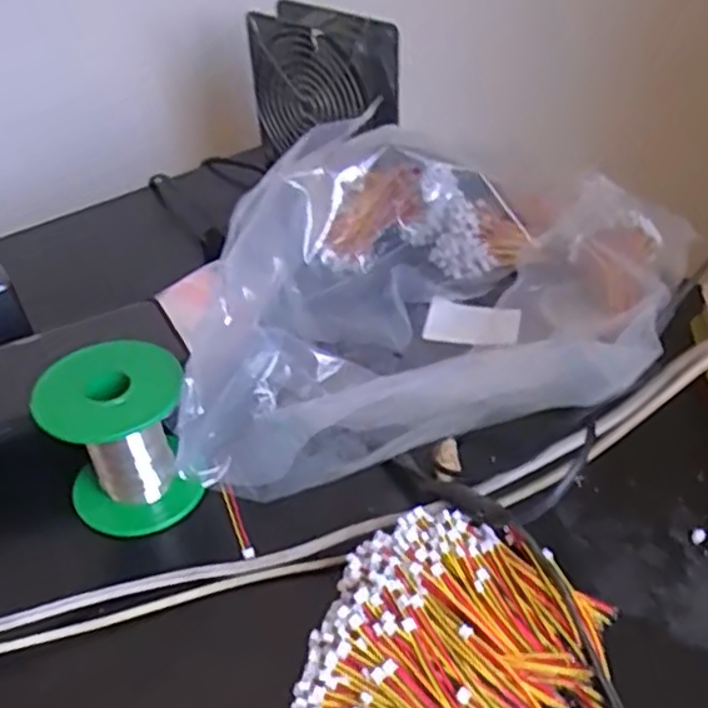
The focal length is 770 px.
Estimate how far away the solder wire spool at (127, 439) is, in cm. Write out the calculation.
Edges: (96, 344), (132, 538)
Physical size ~ 9.8 cm
Size in pixels = sqrt((132 - 96)**2 + (538 - 344)**2) = 197 px
Depth = focal length * physical size / size in pixels = 770 * 9.8 / 197 = 38.3 cm
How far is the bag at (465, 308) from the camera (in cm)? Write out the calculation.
Edges: (208, 308), (664, 308)
Physical size ~ 26.8 cm
Size in pixels = 664 - 208 = 456 px
Depth = focal length * physical size / size in pixels = 770 * 26.8 / 456 = 45.3 cm
